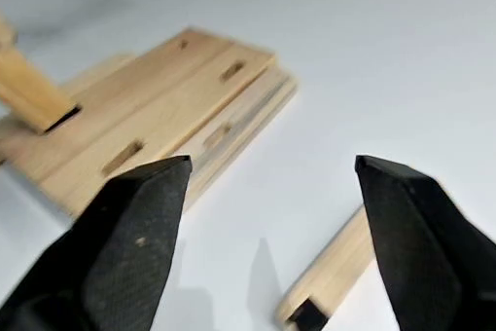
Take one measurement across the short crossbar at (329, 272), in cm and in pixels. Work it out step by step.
Real size ~ 2.6 cm
Endpoints: (313, 261), (351, 289)
Apparent size = sqrt((351 - 313)**2 + (289 - 261)**2) = 47 px
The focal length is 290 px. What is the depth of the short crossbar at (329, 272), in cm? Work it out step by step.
Depth = focal length * real size / apparent size = 290 * 2.6 / 47 = 16.0 cm
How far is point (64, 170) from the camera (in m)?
0.218
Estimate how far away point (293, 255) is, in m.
0.191
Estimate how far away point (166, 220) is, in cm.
8.2
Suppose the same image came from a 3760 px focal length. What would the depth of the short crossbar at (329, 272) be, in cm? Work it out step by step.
Depth = focal length * real size / apparent size = 3760 * 2.6 / 47 = 208.0 cm
